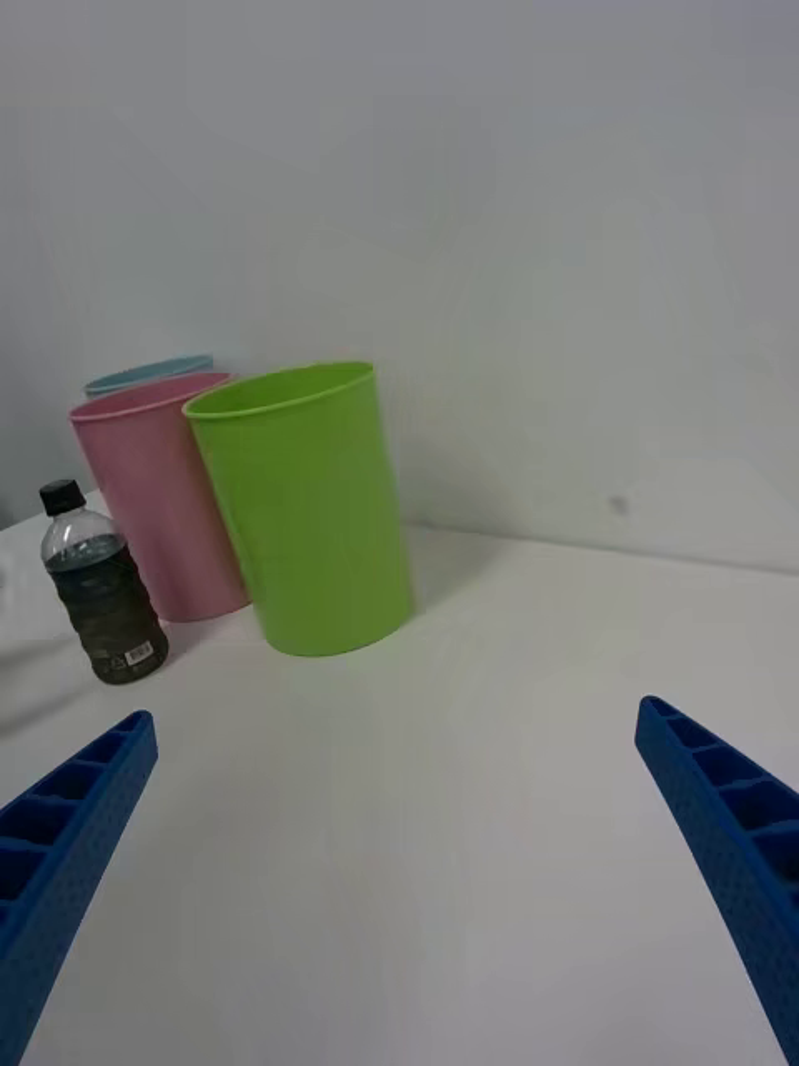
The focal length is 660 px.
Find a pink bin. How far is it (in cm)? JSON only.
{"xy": [150, 472], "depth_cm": 58.8}
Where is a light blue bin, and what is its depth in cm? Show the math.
Location: (207, 360)
Opposite edges: (83, 389), (211, 358)
Size in pixels = sqrt((211 - 83)^2 + (389 - 358)^2) = 132 px
Physical size ≈ 15.6 cm
Depth = focal length * physical size / size in pixels = 660 * 15.6 / 132 = 78.0 cm
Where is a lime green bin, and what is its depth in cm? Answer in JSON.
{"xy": [303, 483], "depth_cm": 49.3}
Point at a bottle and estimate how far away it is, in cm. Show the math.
Location: (104, 593)
Opposite edges: (51, 482), (142, 677)
Size in pixels = sqrt((142 - 51)^2 + (677 - 482)^2) = 215 px
Physical size ≈ 18.7 cm
Depth = focal length * physical size / size in pixels = 660 * 18.7 / 215 = 57.4 cm
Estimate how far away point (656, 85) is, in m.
0.413
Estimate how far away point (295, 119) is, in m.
0.577
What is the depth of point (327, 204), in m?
0.604
